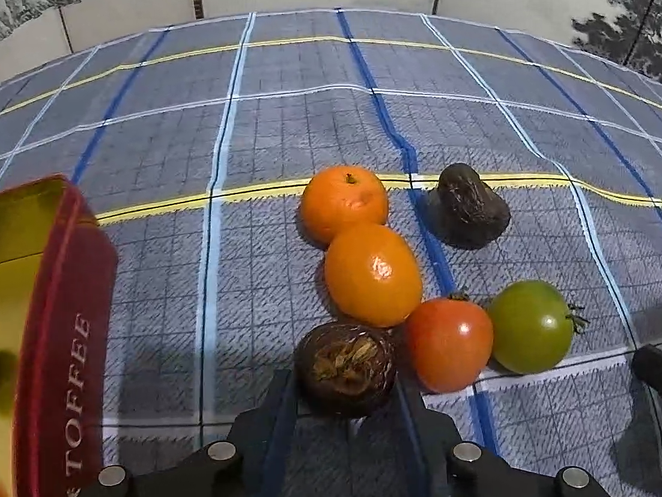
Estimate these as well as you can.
If a robot told to pick up whichever of the dark wrinkled fruit @ x=342, y=362 or the red tomato @ x=449, y=335 is on the right grabbed the wrong one, which did it grab?
(1) the dark wrinkled fruit (2) the red tomato
-> (1) the dark wrinkled fruit
If air were blown at the red tomato @ x=449, y=335 from the outside inward toward the photo's middle, which way would the red tomato @ x=449, y=335 be pushed, left or right?
(1) left (2) right
-> (1) left
Which way should the wrist shift in the image, left or right, to go from hovering above the dark wrinkled fruit @ x=342, y=362 to hovering above the green tomato @ x=536, y=327?
(1) right (2) left
-> (1) right
